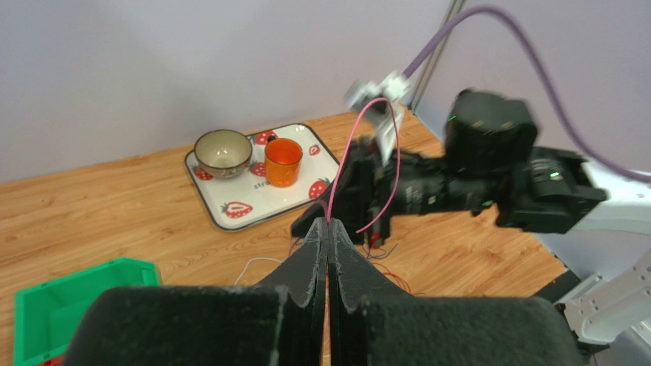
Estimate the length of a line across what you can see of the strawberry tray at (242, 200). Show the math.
Physical size ≈ 35.4 cm
Opposite edges: (201, 196), (327, 149)
Size in the image = √((327 - 201)² + (196 - 149)²) = 134 px
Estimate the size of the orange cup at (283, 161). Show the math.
Physical size ≈ 11.6 cm
Opposite edges: (283, 138), (283, 187)
Size in the image = 187 - 138 = 49 px
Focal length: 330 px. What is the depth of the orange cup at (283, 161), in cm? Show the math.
Distance = focal length × physical size / size in the image = 330 × 11.6 / 49 = 78.1 cm
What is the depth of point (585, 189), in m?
0.292
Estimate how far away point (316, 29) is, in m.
0.781
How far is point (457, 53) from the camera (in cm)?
98.7
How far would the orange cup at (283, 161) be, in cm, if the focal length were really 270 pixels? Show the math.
Distance = focal length × physical size / size in the image = 270 × 11.6 / 49 = 63.9 cm
